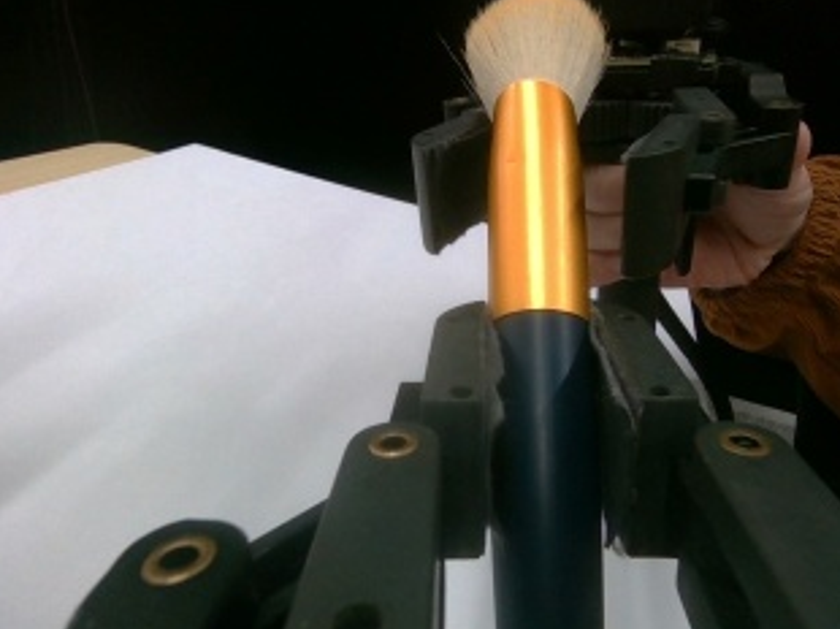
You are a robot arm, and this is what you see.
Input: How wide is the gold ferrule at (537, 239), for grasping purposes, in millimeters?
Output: 14 mm
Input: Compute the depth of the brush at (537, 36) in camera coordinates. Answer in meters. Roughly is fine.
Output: 0.10 m
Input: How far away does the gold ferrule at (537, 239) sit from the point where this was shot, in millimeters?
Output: 86 mm
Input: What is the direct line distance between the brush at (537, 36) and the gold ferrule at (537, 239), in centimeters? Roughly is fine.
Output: 4 cm
